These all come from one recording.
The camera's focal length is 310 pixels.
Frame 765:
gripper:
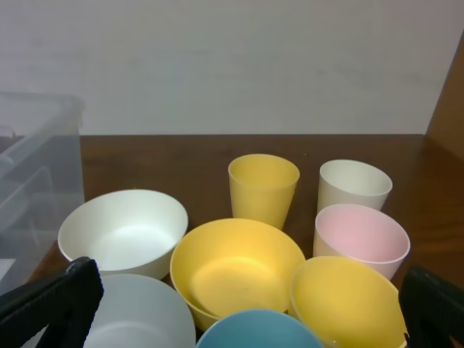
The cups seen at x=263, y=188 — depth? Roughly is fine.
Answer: 31 centimeters from the camera.
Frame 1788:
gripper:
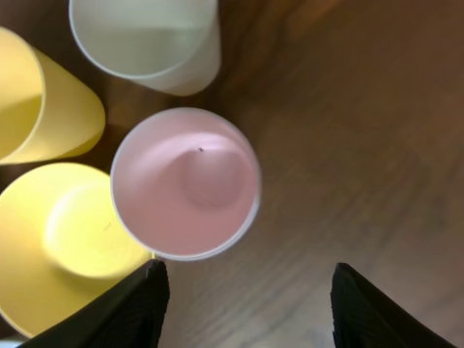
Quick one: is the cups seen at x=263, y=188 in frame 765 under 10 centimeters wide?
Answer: yes
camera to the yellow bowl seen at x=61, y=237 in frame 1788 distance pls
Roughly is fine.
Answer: It's roughly 25 centimeters from the lens.
